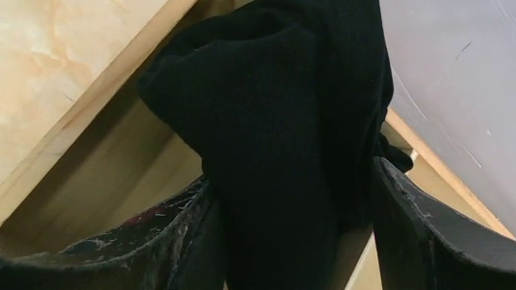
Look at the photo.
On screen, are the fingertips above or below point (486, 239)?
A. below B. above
B. above

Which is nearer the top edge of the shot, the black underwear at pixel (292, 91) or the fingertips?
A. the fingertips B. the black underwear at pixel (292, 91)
B. the black underwear at pixel (292, 91)

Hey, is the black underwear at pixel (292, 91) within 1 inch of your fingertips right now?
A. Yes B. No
B. No

